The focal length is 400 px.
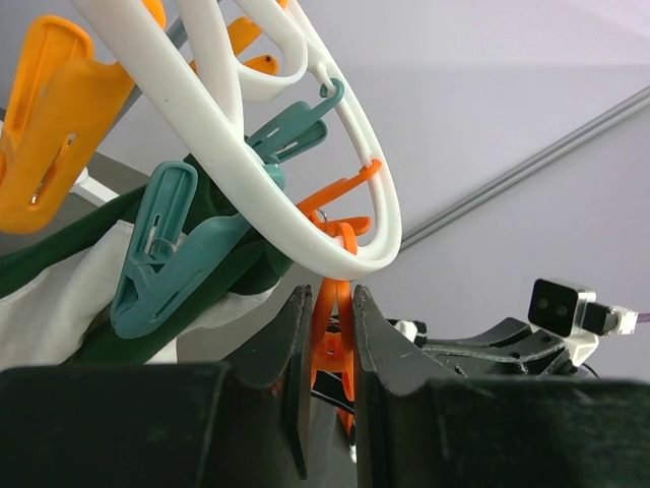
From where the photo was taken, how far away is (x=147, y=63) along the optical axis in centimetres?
8.7

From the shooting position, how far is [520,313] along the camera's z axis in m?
0.878

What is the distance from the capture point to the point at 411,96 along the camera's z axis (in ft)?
2.402

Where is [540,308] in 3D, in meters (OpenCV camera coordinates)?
(0.180, 0.054, 0.336)

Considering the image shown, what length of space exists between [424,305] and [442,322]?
0.068 metres

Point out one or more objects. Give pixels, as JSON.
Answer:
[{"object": "ring", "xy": [262, 201]}]

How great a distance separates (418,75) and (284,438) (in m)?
0.736

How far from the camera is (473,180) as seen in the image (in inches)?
38.15

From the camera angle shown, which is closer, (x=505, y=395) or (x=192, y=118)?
(x=505, y=395)

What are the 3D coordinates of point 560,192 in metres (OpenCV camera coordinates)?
(0.528, -0.119, 0.903)

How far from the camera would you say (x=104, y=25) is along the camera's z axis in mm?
85

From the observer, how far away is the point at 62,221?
573 millimetres

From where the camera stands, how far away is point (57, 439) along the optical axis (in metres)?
0.032

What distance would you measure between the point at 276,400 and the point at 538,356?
277mm

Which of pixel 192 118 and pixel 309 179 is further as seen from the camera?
pixel 309 179

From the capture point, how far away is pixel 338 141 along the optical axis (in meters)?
0.792

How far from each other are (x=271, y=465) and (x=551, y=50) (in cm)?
86.5

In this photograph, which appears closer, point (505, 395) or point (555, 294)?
point (505, 395)
